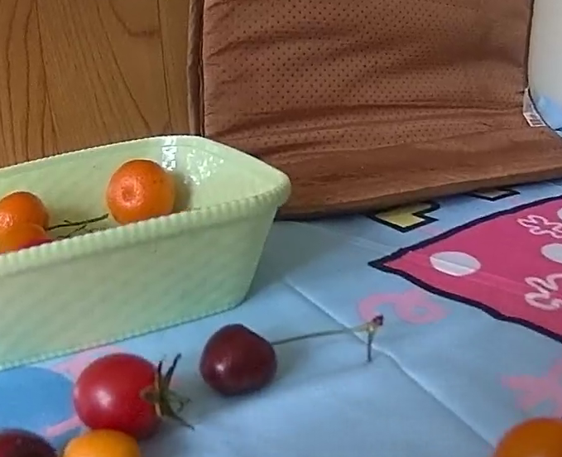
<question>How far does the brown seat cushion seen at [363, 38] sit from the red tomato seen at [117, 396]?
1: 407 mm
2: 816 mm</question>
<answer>1</answer>
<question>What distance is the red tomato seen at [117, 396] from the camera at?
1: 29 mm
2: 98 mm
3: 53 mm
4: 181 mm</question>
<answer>4</answer>
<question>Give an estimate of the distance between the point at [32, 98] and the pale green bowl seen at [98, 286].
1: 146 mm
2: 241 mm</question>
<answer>2</answer>
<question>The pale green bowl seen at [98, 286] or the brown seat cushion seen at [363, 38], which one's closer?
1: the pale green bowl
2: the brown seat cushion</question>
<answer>1</answer>
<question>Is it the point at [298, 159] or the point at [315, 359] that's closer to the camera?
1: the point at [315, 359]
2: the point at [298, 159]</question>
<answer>1</answer>
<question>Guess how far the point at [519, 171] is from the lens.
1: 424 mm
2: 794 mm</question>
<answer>1</answer>
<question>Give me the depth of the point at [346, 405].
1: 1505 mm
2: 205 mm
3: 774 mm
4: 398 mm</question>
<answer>2</answer>
